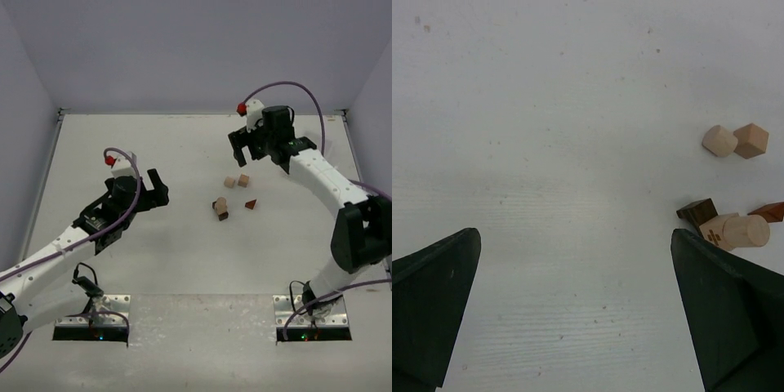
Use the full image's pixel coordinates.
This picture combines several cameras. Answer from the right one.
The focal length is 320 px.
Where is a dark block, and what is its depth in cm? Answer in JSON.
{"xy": [697, 211], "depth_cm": 34.2}
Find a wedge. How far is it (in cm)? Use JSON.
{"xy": [770, 211], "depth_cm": 38.2}
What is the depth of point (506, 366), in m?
0.276
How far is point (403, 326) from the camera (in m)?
0.094
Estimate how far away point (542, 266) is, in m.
0.301
